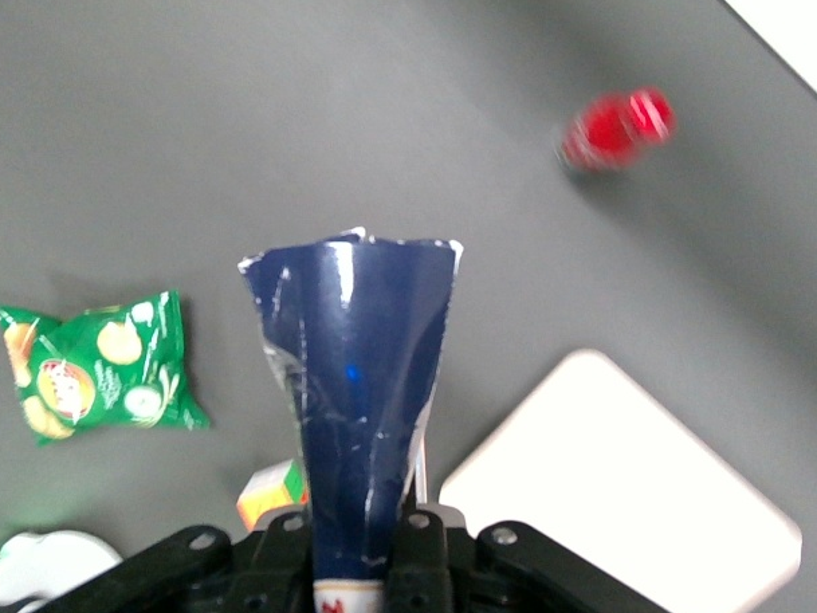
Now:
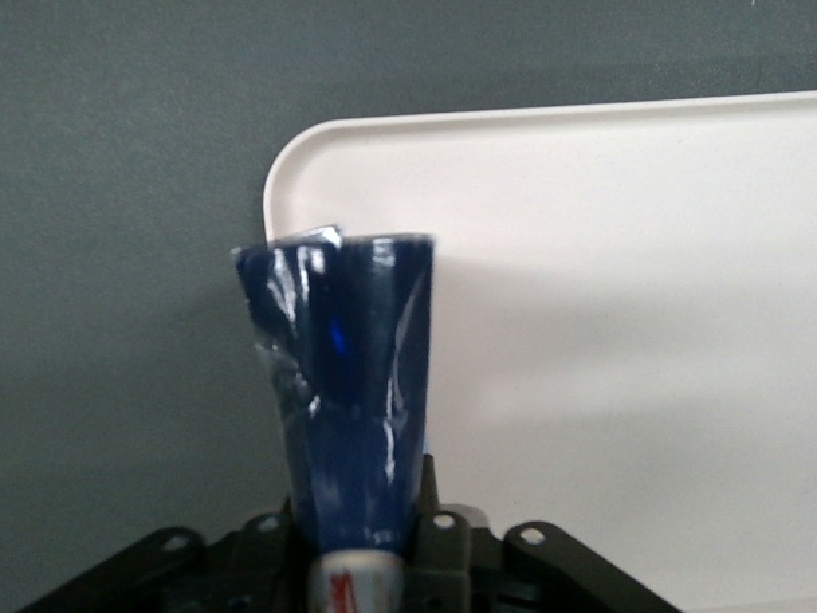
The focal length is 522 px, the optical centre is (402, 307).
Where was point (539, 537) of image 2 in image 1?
on the gripper
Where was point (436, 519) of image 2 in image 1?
on the gripper
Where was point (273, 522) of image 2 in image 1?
on the gripper
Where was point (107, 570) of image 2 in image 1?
on the gripper
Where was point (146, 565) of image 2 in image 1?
on the gripper
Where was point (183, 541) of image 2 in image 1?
on the gripper
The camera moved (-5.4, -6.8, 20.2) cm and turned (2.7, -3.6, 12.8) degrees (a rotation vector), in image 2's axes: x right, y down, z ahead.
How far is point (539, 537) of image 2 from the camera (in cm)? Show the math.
Same point in image 1: it moves with the camera, so can't triangulate
Estimated depth ≈ 10.6 cm
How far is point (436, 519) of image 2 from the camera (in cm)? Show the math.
Same point in image 1: it moves with the camera, so can't triangulate
Estimated depth ≈ 11.6 cm
